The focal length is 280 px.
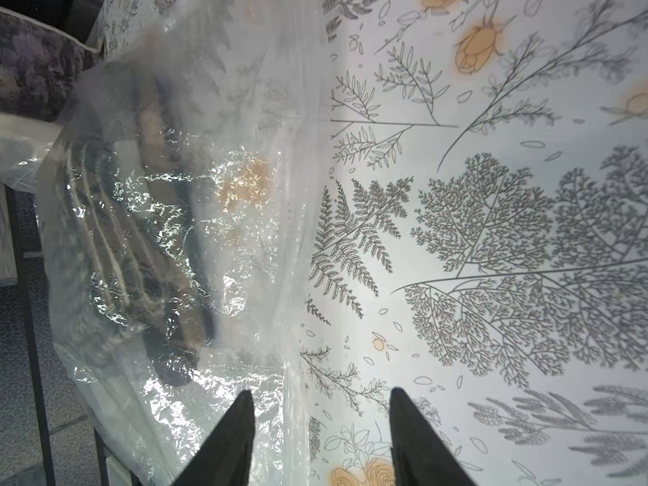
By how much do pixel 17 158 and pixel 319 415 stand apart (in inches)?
21.76

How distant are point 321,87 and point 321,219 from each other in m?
0.086

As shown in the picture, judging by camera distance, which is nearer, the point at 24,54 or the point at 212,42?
the point at 212,42

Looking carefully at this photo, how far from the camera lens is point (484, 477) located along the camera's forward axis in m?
0.153

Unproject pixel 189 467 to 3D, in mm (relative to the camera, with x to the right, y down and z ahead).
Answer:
(-32, 49, 63)

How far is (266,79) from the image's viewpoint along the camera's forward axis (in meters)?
0.228

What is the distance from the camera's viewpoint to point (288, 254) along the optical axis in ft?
0.745

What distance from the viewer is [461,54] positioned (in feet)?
0.473

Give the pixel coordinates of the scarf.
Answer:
[123, 237]

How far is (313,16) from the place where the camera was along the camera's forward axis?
19.6 centimetres

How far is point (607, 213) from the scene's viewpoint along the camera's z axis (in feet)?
0.386

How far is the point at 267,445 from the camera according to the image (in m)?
0.251

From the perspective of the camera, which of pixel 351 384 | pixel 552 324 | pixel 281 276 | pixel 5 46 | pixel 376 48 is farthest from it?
pixel 5 46

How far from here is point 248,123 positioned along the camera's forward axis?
245 mm

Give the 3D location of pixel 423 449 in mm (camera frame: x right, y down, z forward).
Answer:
(25, 48, 70)

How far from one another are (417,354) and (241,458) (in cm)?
12.1

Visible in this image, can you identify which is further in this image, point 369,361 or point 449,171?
point 369,361

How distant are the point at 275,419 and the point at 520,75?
283mm
